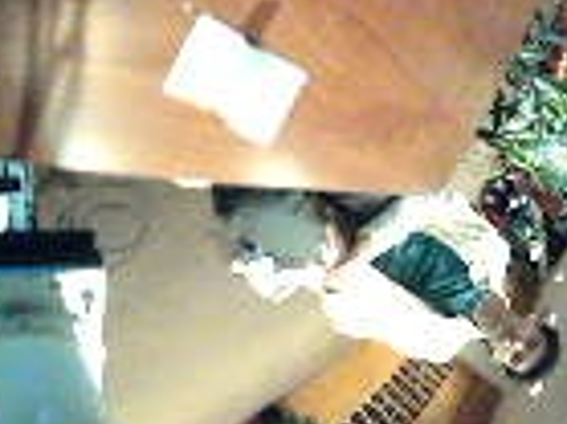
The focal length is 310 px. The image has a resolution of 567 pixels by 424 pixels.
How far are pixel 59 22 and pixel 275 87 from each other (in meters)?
0.087

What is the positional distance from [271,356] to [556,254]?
6.671 metres

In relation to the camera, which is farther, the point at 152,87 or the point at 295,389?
the point at 295,389

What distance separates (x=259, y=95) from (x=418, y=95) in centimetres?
19.0

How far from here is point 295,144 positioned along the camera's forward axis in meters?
0.191

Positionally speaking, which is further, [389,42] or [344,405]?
[344,405]

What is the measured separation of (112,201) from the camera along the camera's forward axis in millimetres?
958

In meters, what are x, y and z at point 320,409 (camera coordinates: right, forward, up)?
(0.449, 4.129, -2.912)

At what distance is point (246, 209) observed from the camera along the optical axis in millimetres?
527

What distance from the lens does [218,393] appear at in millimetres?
2540

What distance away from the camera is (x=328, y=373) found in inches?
176.64

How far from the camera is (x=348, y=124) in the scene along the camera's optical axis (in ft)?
0.694

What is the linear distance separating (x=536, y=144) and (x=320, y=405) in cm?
463.0

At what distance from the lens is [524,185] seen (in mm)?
1584

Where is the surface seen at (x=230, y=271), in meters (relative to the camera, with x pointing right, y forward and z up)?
(-0.275, 1.597, -0.308)

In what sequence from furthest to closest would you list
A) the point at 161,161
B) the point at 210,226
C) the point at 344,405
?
the point at 344,405 → the point at 210,226 → the point at 161,161

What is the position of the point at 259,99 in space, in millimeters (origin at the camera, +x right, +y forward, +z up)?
(-11, 124, 47)

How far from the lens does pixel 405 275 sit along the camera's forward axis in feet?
2.740

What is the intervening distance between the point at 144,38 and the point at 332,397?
509.4cm

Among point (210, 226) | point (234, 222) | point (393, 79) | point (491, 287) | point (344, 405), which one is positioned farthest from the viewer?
point (344, 405)

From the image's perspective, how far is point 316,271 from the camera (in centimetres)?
77.3

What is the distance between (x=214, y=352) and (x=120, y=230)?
133.0 cm

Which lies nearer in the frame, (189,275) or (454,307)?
(454,307)
